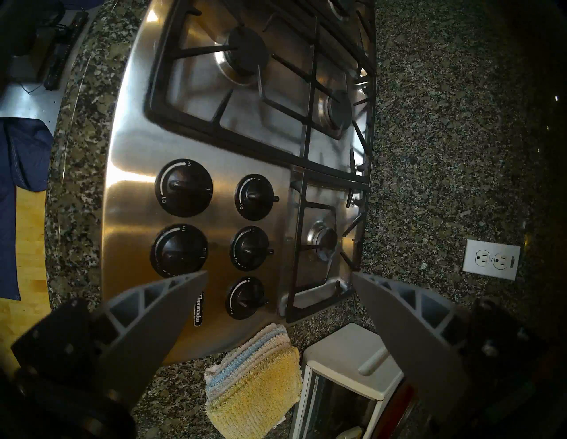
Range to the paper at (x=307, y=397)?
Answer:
No paper in view
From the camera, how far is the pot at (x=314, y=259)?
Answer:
Pot not found
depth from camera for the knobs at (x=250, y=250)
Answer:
About 308 mm
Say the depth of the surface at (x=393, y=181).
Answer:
About 531 mm
